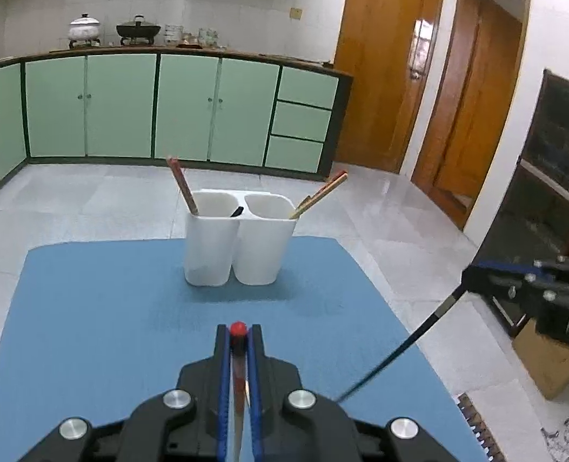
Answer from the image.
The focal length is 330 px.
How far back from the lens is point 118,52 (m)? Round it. 1.6
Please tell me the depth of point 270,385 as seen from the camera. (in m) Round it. 0.1
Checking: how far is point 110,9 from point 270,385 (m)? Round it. 2.7
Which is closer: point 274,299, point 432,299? point 274,299
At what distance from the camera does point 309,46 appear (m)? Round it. 2.3
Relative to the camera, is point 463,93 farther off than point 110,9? Yes
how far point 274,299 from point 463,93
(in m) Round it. 3.0
